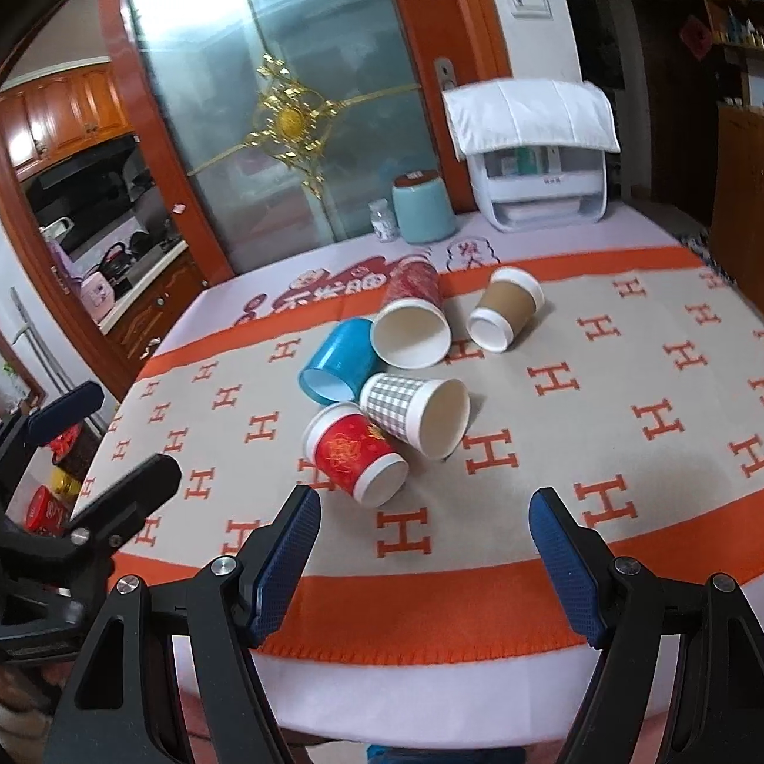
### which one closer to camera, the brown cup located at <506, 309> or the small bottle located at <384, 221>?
The brown cup is in front.

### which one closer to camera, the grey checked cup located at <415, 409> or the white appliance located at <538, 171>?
The grey checked cup is in front.

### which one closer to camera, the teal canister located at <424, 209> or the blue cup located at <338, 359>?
The blue cup is in front.

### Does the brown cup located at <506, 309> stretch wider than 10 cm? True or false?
false

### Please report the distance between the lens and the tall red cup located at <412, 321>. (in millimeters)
Its depth is about 414 mm.

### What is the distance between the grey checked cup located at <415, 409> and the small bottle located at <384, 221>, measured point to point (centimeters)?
Somewhere around 58.2 cm.

